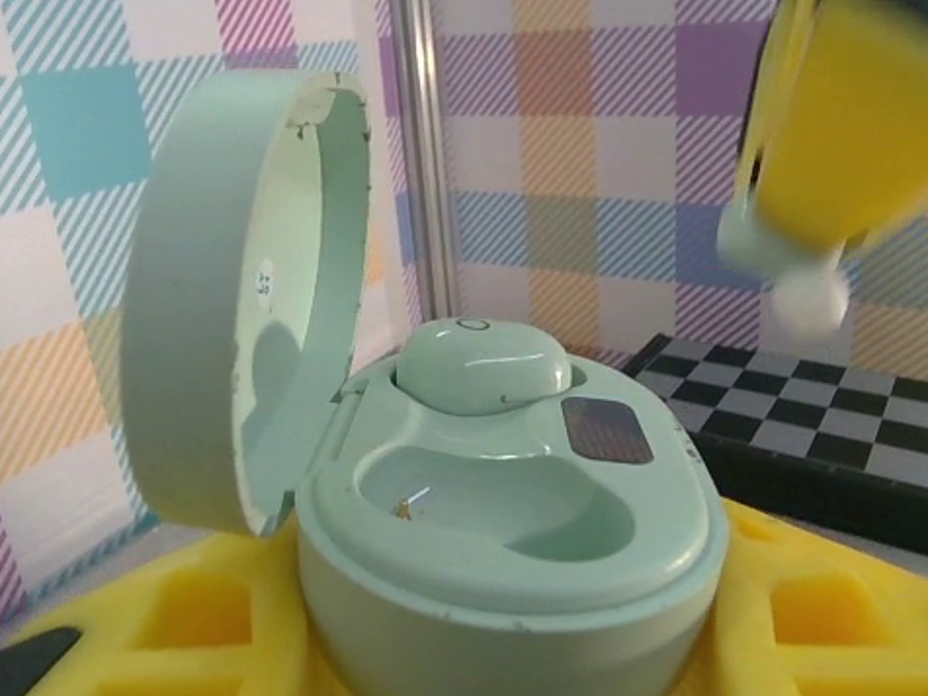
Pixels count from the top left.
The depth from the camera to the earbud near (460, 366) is 8.4 cm.
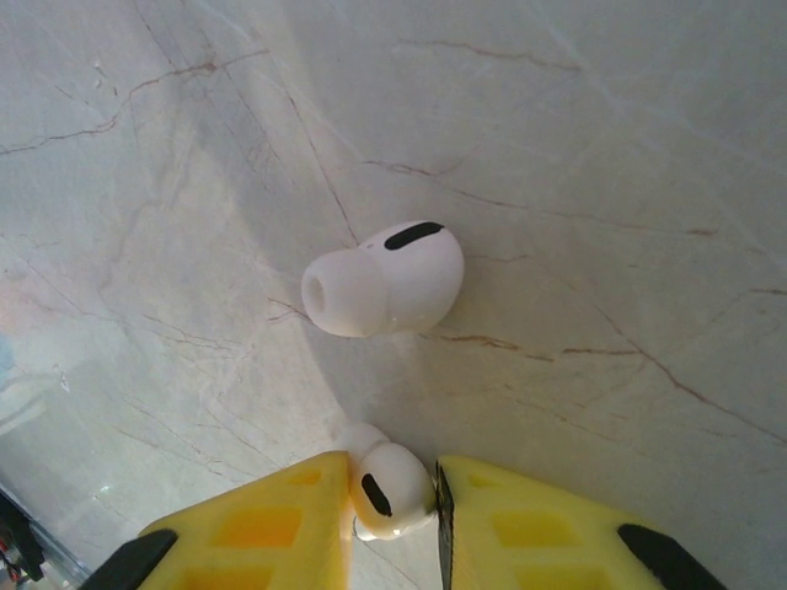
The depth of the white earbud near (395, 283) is 6.5 cm.
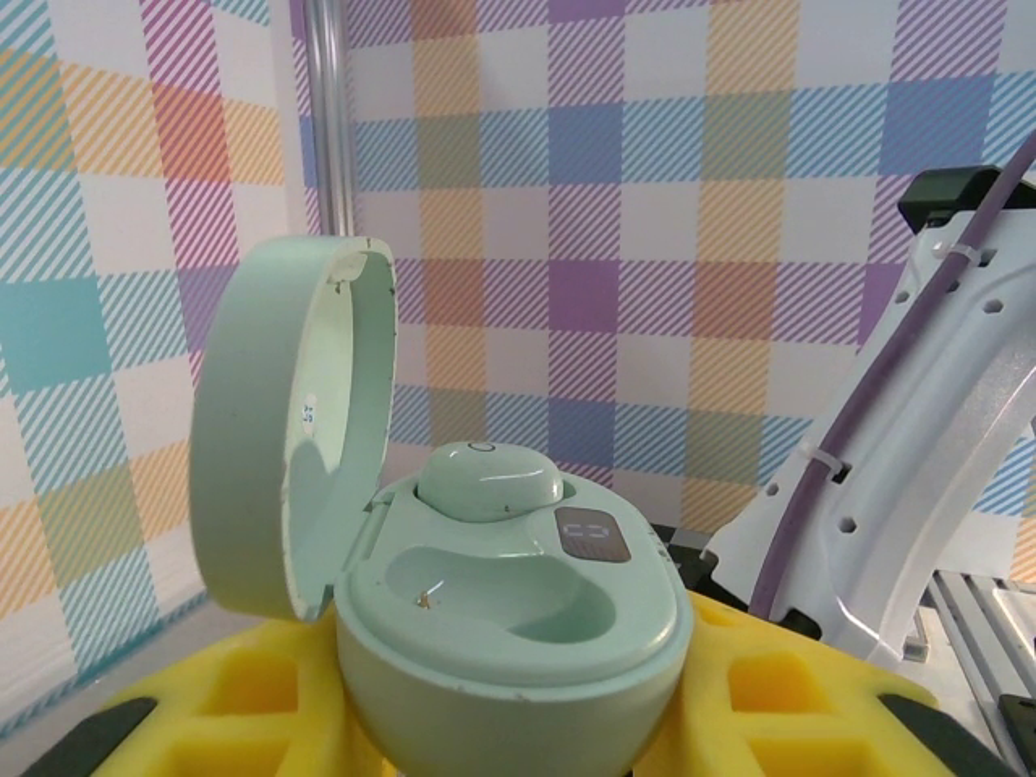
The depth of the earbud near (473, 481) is 8.6 cm.
